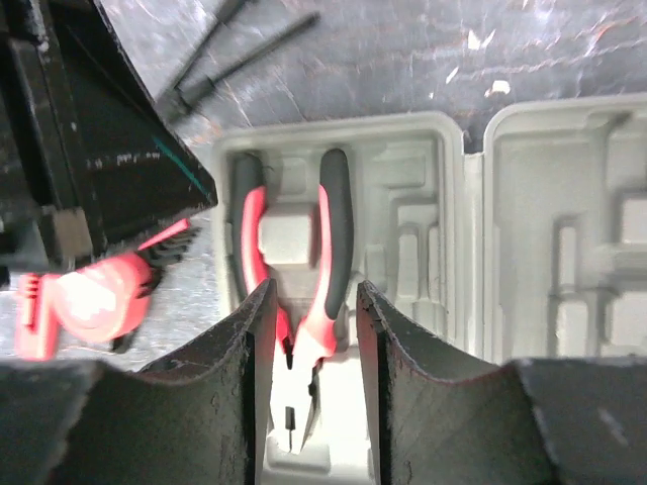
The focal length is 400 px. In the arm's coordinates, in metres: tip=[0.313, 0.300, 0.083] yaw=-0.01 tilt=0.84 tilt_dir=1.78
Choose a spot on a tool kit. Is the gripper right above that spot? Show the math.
Tool kit: at (509, 248)
Going straight down, the gripper lands at: (337, 274)
Gap right in the image ≈ 0.078 m
Gap up in the image ≈ 0.012 m
Image right, in the arm's axes = (cos(yaw), sin(yaw)) = (cos(-0.01), sin(-0.01)) = (1.000, -0.010)
Image up, in the arm's axes = (-sin(yaw), cos(yaw)) = (0.010, 1.000)
Move = gap right * image right + gap up * image up = 0.078 * (1.000, -0.010) + 0.012 * (0.010, 1.000) = (0.078, 0.011) m
New position = tip + move = (0.313, 0.300) + (0.078, 0.011) = (0.391, 0.311) m
Distance to move = sqrt(0.078^2 + 0.011^2) = 0.079 m
Lined up (within 0.02 m)? 0.079 >= 0.02, so no
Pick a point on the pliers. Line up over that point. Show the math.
Pliers: at (299, 353)
Going straight down, the gripper lands at: (337, 274)
Gap right in the image ≈ -0.022 m
Gap up in the image ≈ -0.043 m
Image right, in the arm's axes = (cos(yaw), sin(yaw)) = (cos(-0.01), sin(-0.01)) = (1.000, -0.010)
Image up, in the arm's axes = (-sin(yaw), cos(yaw)) = (0.010, 1.000)
Move = gap right * image right + gap up * image up = -0.022 * (1.000, -0.010) + (-0.043) * (0.010, 1.000) = (-0.022, -0.043) m
New position = tip + move = (0.313, 0.300) + (-0.022, -0.043) = (0.291, 0.257) m
Distance to move = sqrt((-0.022)^2 + (-0.043)^2) = 0.048 m
Lined up before moving (within 0.02 m)? 0.048 >= 0.02, so no
